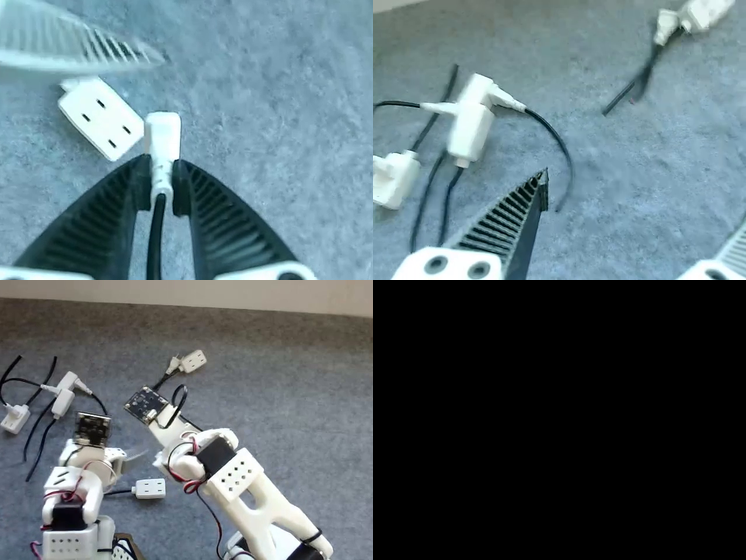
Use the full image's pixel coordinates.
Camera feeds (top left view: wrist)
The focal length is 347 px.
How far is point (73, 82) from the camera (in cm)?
20.8
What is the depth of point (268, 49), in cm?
22.9
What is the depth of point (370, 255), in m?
0.240
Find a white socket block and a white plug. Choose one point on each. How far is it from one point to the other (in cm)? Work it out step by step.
White socket block: at (102, 118), depth ~ 20.6 cm
White plug: at (161, 135), depth ~ 13.2 cm
Offset in the image plane ~ 4.1 cm
Depth offset = 20.6 - 13.2 = 7.4 cm
Total distance = sqrt(offset in the image plane**2 + depth offset**2) = sqrt(4.1**2 + 7.4**2) = 8.5 cm
